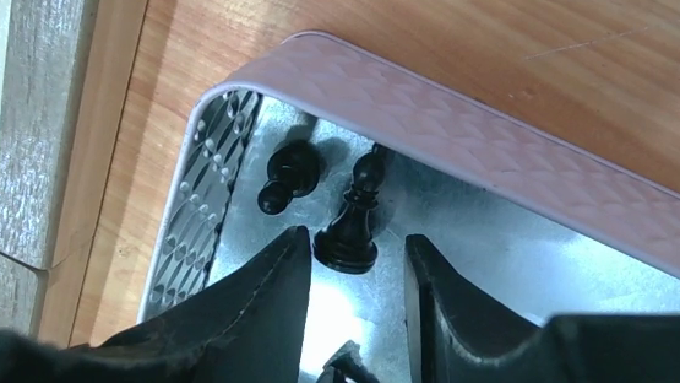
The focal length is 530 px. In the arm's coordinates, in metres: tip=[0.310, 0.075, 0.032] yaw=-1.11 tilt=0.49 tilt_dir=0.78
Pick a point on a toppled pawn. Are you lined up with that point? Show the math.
Toppled pawn: at (343, 243)
Spot straight below the gripper: (357, 234)
Offset right in the image ≈ -0.004 m
Offset up in the image ≈ -0.004 m
Image right, in the arm's axes = (cos(yaw), sin(yaw)) = (cos(-1.11), sin(-1.11)) = (0.445, -0.896)
Image up, in the arm's axes = (-sin(yaw), cos(yaw)) = (0.896, 0.445)
Move = offset right × image right + offset up × image up = -0.004 × (0.445, -0.896) + (-0.004) × (0.896, 0.445) = (-0.005, 0.002) m
Goal = tip + move = (0.310, 0.075) + (-0.005, 0.002) = (0.305, 0.077) m
Length of the move = √((-0.005)² + 0.002²) = 0.005 m
Lined up (within 0.02 m)? 0.005 < 0.02, so yes
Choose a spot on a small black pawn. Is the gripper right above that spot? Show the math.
Small black pawn: at (295, 161)
Spot straight below the gripper: (357, 234)
Offset right in the image ≈ -0.018 m
Offset up in the image ≈ 0.019 m
Image right, in the arm's axes = (cos(yaw), sin(yaw)) = (cos(-1.11), sin(-1.11)) = (0.445, -0.896)
Image up, in the arm's axes = (-sin(yaw), cos(yaw)) = (0.896, 0.445)
Move = offset right × image right + offset up × image up = -0.018 × (0.445, -0.896) + 0.019 × (0.896, 0.445) = (0.009, 0.025) m
Goal = tip + move = (0.310, 0.075) + (0.009, 0.025) = (0.319, 0.100) m
Length of the move = √(0.009² + 0.025²) = 0.027 m
Lined up (within 0.02 m)? 0.027 ≥ 0.02, so no
